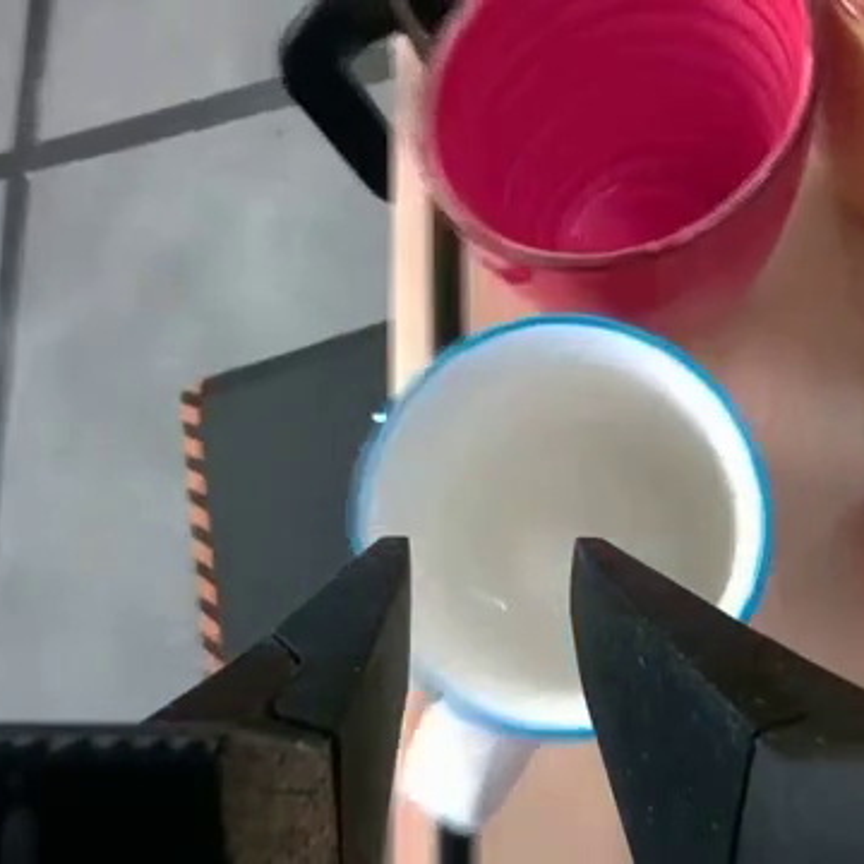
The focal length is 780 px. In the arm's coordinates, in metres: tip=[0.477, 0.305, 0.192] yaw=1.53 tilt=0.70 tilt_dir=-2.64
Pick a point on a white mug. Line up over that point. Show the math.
White mug: pixel (560, 435)
Where the gripper would land: (656, 602)
Offset right in the picture ~ 0.000 m
Offset up in the picture ~ 0.029 m
Picture right, in the arm's axes = (cos(yaw), sin(yaw)) = (cos(1.53), sin(1.53)) = (0.041, 0.999)
Picture up, in the arm's axes = (-sin(yaw), cos(yaw)) = (-0.999, 0.041)
Move = offset right * picture right + offset up * picture up = 0.000 * (0.041, 0.999) + 0.029 * (-0.999, 0.041) = (-0.029, 0.001) m
Goal = tip + move = (0.477, 0.305) + (-0.029, 0.001) = (0.448, 0.306) m
Length of the move = sqrt((-0.029)**2 + 0.001**2) = 0.029 m
Lined up before moving (within 0.02 m)? 0.029 >= 0.02, so no
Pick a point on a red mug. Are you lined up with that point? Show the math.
Red mug: pixel (620, 109)
Where the gripper would land: (656, 602)
Offset right in the picture ~ 0.009 m, ignoring height (the point only appears left of the landing spot because of the viewpoint)
Offset up in the picture ~ 0.132 m
Picture right, in the arm's axes = (cos(yaw), sin(yaw)) = (cos(1.53), sin(1.53)) = (0.041, 0.999)
Picture up, in the arm's axes = (-sin(yaw), cos(yaw)) = (-0.999, 0.041)
Move = offset right * picture right + offset up * picture up = 0.009 * (0.041, 0.999) + 0.132 * (-0.999, 0.041) = (-0.131, 0.014) m
Goal = tip + move = (0.477, 0.305) + (-0.131, 0.014) = (0.346, 0.319) m
Length of the move = sqrt((-0.131)**2 + 0.014**2) = 0.132 m
Lined up (within 0.02 m)? 0.132 >= 0.02, so no
